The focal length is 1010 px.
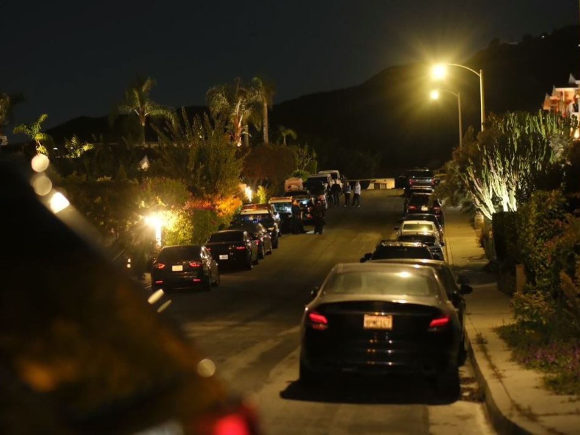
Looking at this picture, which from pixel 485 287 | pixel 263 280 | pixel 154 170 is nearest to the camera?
pixel 485 287

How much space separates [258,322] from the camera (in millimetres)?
22115

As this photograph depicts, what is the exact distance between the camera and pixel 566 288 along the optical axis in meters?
13.0

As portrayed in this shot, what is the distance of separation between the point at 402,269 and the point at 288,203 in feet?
135

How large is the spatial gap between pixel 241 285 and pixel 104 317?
2946 centimetres

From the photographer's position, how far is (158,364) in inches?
116

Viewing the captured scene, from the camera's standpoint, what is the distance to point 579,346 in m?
12.6

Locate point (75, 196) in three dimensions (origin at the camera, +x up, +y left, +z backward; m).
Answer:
(0.64, 6.44, -30.03)

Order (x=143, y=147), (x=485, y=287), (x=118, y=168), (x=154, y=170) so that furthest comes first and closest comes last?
(x=143, y=147)
(x=154, y=170)
(x=118, y=168)
(x=485, y=287)

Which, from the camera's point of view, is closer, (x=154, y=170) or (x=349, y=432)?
(x=349, y=432)

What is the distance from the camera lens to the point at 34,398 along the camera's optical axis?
223cm

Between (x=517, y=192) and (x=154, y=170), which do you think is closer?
(x=517, y=192)

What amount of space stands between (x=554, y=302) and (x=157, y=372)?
1250 cm

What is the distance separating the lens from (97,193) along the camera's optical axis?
1240 inches

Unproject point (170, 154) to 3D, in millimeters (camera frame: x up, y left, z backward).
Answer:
(3164, 6051, -50639)

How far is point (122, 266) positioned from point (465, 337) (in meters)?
13.8

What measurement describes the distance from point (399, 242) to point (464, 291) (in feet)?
28.1

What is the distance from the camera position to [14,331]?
254 cm

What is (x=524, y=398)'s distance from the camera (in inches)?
429

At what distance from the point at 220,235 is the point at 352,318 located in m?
26.2

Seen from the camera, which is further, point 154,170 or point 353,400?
point 154,170

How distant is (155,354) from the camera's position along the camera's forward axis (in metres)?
2.97

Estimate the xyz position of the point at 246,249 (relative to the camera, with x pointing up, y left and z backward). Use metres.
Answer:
(-1.17, 1.62, -37.10)
